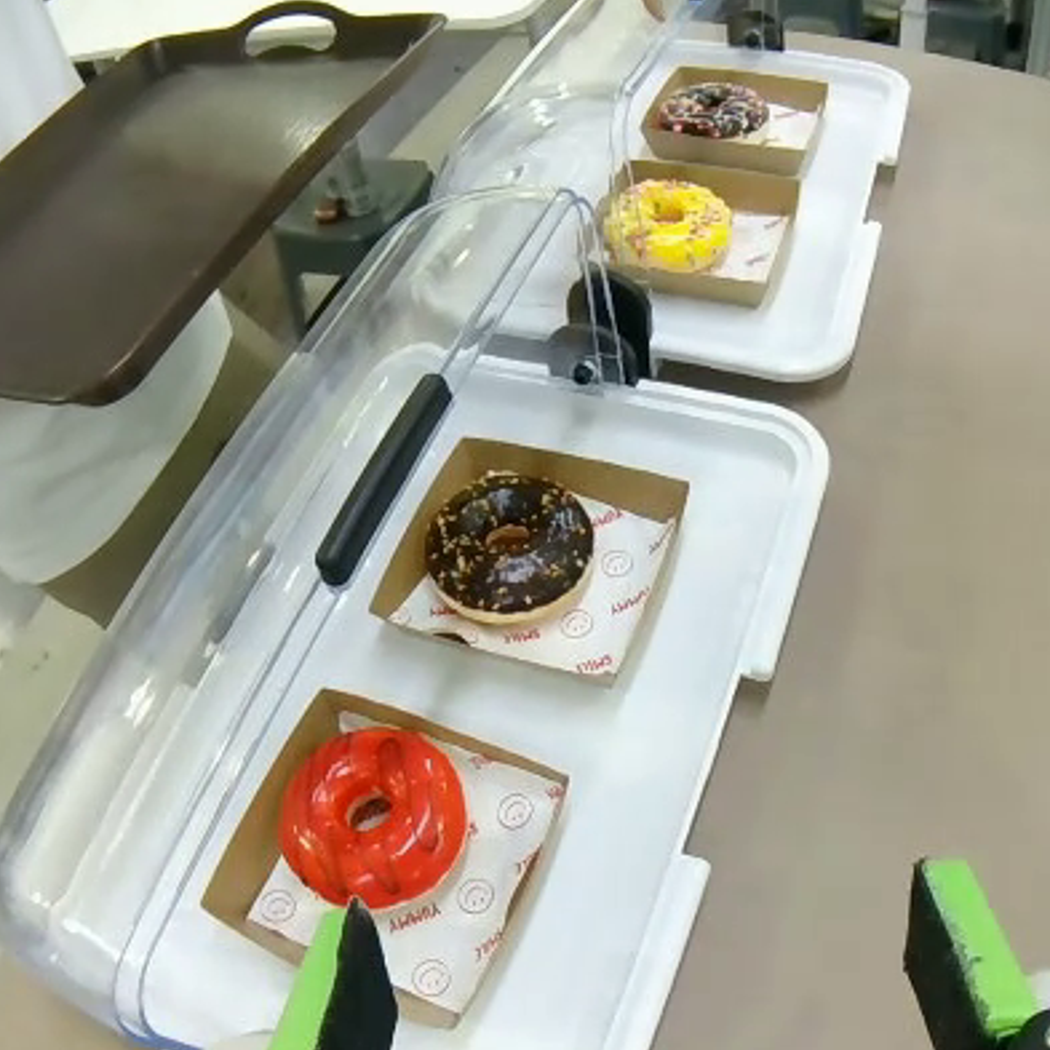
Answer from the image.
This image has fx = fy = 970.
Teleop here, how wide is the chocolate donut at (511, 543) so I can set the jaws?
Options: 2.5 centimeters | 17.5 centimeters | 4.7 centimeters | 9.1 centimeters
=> 9.1 centimeters
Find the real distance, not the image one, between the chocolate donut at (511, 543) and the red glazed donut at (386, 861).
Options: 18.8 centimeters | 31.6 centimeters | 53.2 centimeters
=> 18.8 centimeters
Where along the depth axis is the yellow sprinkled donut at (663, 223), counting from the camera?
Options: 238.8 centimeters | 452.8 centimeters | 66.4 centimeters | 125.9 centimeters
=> 66.4 centimeters
